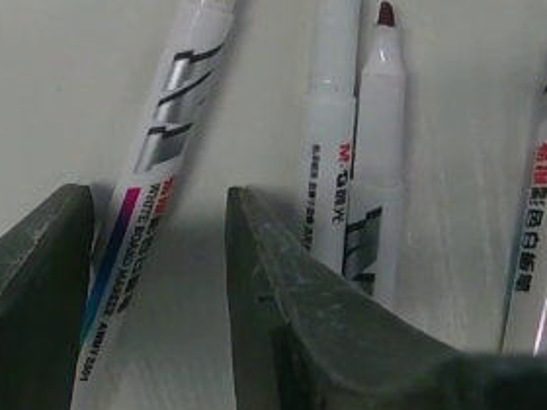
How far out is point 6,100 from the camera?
141 millimetres

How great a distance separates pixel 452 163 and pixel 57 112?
7.5 cm

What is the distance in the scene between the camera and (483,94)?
0.474ft

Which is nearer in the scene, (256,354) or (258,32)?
(256,354)

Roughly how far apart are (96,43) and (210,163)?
0.031 m

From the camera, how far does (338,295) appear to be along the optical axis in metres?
0.094

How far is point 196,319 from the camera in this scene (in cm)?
15.8

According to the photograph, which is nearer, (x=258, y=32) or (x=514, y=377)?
(x=514, y=377)

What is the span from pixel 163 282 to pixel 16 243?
0.050 meters

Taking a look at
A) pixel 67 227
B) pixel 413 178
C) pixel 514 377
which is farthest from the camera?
pixel 413 178

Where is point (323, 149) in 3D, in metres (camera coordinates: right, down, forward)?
(0.009, -0.011, 0.143)

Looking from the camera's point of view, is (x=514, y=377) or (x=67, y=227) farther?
(x=67, y=227)

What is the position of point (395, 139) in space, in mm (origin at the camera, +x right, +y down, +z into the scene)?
(22, -12, 143)

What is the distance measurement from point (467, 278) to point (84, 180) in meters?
0.077

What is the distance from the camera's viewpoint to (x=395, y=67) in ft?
0.458

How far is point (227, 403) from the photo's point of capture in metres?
0.165

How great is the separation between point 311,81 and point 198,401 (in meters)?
0.071

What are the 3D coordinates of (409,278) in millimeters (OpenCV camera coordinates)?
(26, 14, 156)

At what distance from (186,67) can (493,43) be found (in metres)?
0.056

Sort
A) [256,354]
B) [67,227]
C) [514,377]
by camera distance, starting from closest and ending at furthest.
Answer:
[514,377] < [256,354] < [67,227]

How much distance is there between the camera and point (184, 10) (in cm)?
13.7

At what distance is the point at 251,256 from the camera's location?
0.108 meters

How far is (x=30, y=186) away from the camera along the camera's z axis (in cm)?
14.7
